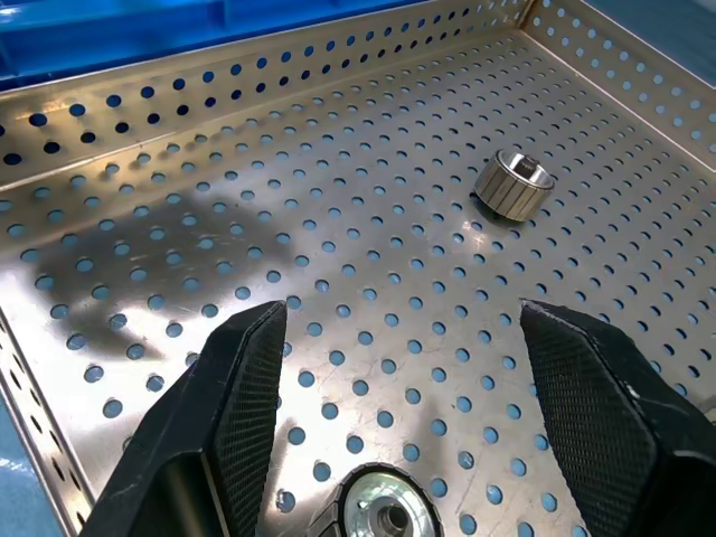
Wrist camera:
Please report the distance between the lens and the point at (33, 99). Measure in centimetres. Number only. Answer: 16.7
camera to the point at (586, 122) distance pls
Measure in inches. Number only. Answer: 12.2
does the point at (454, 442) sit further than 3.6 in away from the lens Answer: Yep.
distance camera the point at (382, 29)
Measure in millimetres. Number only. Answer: 261
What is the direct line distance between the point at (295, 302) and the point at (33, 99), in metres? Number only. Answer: 0.129
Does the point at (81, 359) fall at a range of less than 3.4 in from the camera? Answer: Nope.
